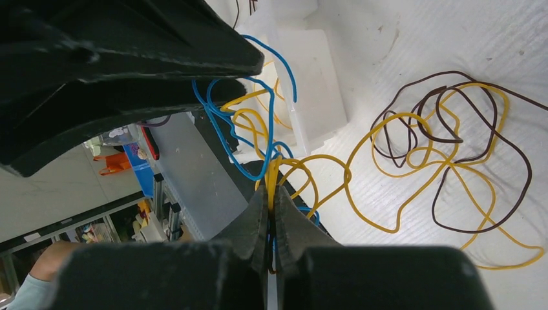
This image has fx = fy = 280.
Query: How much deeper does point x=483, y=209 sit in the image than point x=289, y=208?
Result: 11.4 cm.
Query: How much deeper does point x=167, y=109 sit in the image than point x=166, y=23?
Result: 2.4 cm.
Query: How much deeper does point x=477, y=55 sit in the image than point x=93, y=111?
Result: 6.2 cm.
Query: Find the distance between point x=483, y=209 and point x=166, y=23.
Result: 26.1 cm.
